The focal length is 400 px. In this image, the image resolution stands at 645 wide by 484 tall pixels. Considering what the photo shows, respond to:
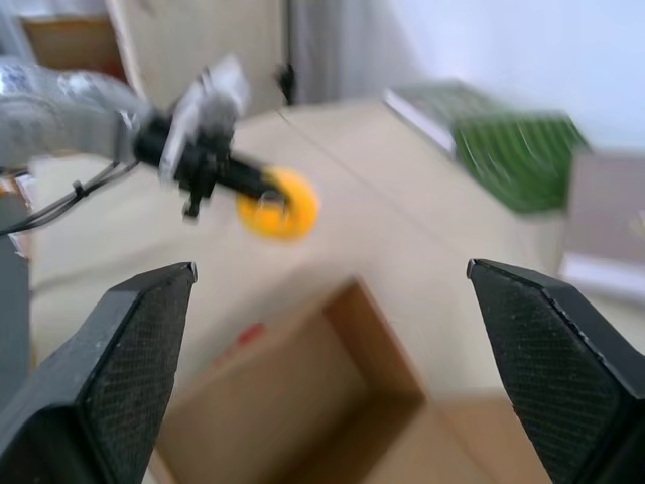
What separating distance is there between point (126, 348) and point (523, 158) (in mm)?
649

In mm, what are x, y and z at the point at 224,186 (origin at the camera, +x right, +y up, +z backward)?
(-78, 46, -332)

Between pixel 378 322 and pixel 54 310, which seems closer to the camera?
pixel 378 322

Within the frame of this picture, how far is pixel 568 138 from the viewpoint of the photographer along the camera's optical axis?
0.63 meters

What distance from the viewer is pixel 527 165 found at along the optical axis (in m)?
0.59

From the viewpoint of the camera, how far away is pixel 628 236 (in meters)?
0.39

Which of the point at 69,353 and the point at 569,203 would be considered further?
the point at 569,203

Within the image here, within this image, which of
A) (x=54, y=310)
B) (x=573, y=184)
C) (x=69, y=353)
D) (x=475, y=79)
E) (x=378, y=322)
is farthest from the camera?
(x=475, y=79)

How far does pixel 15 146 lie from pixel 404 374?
316mm

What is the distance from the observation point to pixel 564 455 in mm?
66

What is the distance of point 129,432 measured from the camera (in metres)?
0.07

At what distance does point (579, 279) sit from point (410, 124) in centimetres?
42.4

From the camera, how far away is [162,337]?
0.263 feet

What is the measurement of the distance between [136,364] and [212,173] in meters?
0.27

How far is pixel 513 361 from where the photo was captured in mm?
82

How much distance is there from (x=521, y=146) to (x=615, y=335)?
0.63m

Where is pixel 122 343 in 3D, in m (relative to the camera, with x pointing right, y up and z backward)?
(-0.031, -0.016, -0.063)

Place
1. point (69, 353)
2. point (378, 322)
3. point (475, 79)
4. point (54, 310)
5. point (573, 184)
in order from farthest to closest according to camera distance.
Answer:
point (475, 79) > point (573, 184) > point (54, 310) > point (378, 322) > point (69, 353)

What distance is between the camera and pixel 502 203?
521 mm

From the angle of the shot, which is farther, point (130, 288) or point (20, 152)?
point (20, 152)

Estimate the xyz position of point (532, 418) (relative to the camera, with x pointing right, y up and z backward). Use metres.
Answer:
(0.041, -0.034, -0.075)

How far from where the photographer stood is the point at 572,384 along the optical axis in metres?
0.06

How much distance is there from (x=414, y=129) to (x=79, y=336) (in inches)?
27.81
